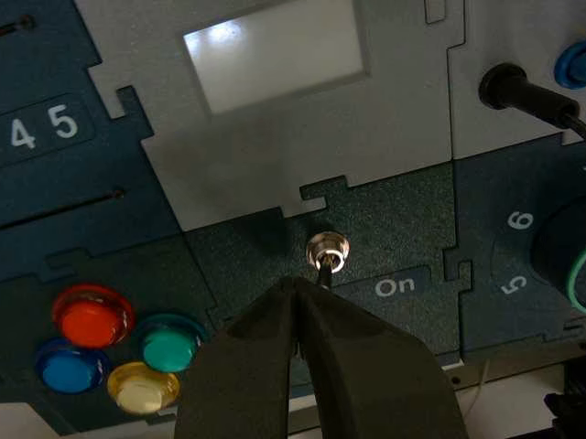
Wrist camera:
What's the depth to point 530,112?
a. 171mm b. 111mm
b.
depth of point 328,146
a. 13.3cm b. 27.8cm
a.
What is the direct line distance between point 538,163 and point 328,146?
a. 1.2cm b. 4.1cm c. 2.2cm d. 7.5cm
d.
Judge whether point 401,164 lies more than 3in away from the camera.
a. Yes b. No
a.
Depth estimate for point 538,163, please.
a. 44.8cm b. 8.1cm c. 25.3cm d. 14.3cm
d.
